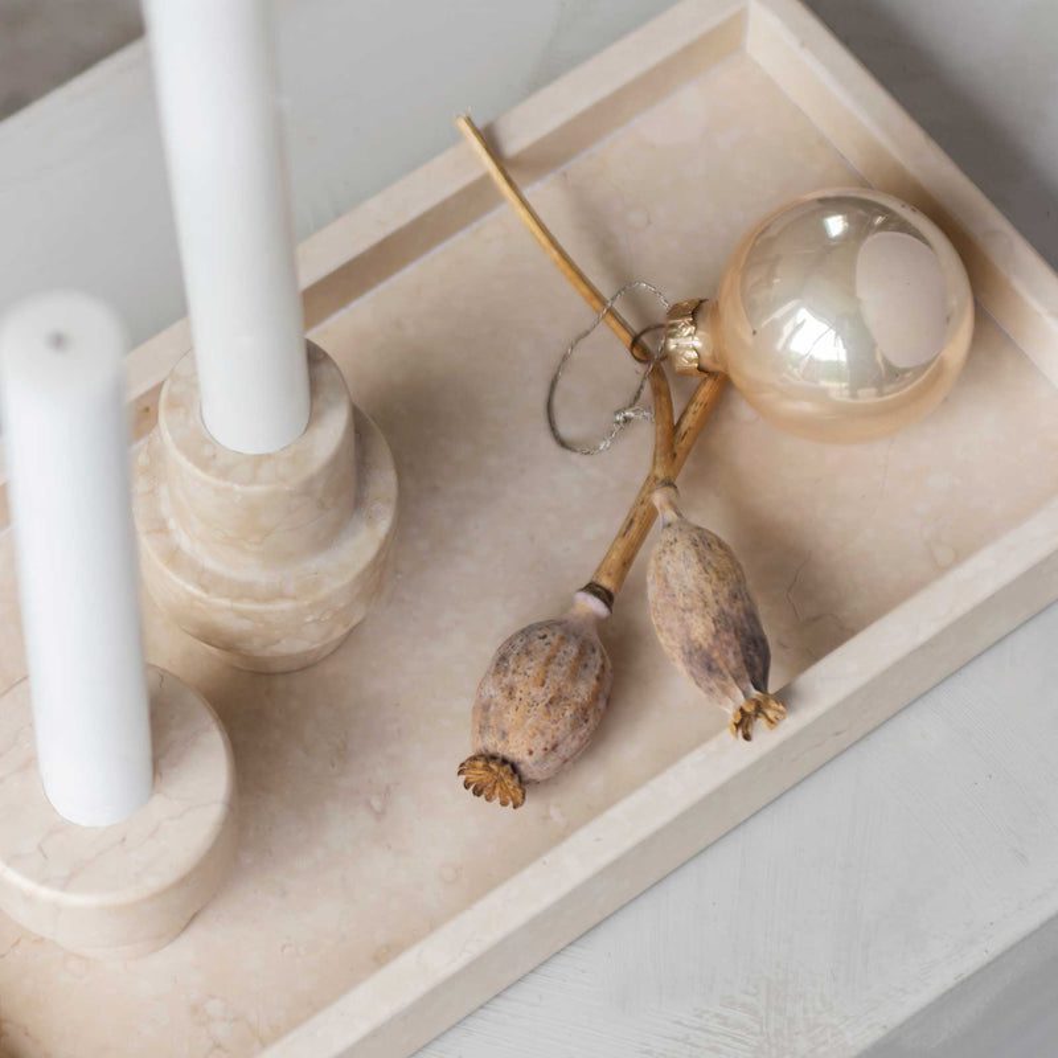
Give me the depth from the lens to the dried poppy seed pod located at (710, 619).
63.3 centimetres
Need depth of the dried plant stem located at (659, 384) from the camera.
68.4 centimetres
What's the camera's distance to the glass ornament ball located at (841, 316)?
65.0 centimetres
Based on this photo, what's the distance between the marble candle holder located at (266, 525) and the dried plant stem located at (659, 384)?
11.0 centimetres
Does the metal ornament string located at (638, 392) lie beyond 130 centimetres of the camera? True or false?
false
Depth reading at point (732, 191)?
72.5 centimetres
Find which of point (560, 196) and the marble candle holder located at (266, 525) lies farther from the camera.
point (560, 196)
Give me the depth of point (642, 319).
70.7 centimetres
